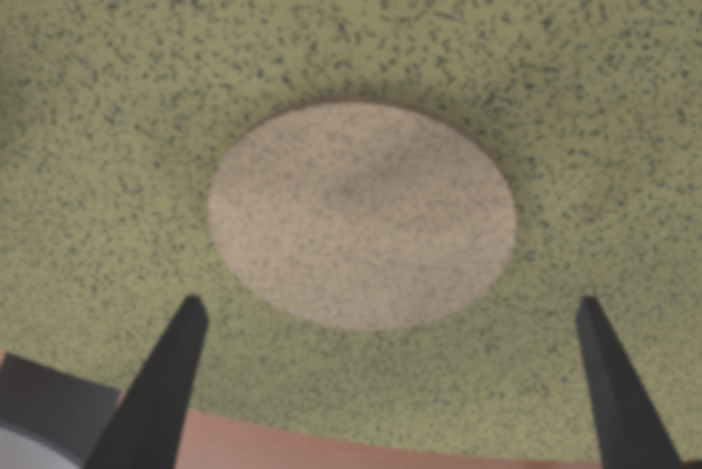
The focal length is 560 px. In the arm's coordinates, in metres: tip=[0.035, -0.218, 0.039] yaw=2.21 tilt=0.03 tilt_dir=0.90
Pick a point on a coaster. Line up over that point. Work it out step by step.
Coaster: at (361, 213)
Where the gripper would land: (390, 250)
Error right in the picture ≈ -0.008 m
Error up in the picture ≈ 0.015 m
Picture right, in the arm's axes = (cos(yaw), sin(yaw)) = (cos(2.21), sin(2.21)) = (-0.597, 0.803)
Picture up, in the arm's axes = (-sin(yaw), cos(yaw)) = (-0.803, -0.597)
Move = error right × picture right + error up × picture up = -0.008 × (-0.597, 0.803) + 0.015 × (-0.803, -0.597) = (-0.007, -0.015) m
Goal = tip + move = (0.035, -0.218) + (-0.007, -0.015) = (0.028, -0.233) m
Distance to move = √((-0.007)² + (-0.015)²) = 0.017 m
Lined up to begin with (within 0.02 m)? 0.017 < 0.02, so yes
